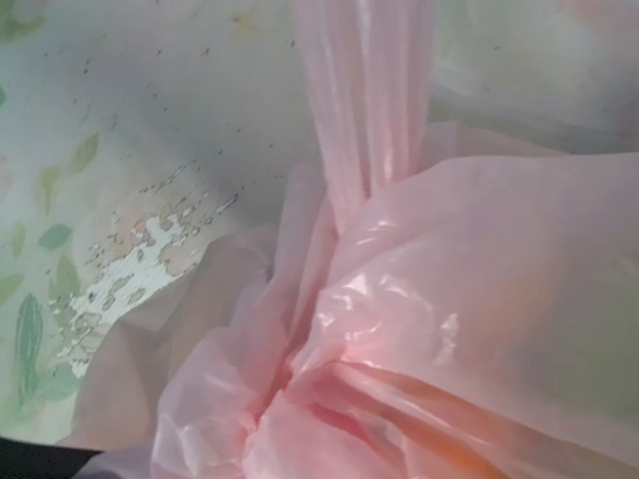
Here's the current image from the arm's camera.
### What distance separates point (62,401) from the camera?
34.7 centimetres

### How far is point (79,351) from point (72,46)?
19.8 centimetres

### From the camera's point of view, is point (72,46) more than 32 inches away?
nope

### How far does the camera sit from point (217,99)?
33.7 centimetres

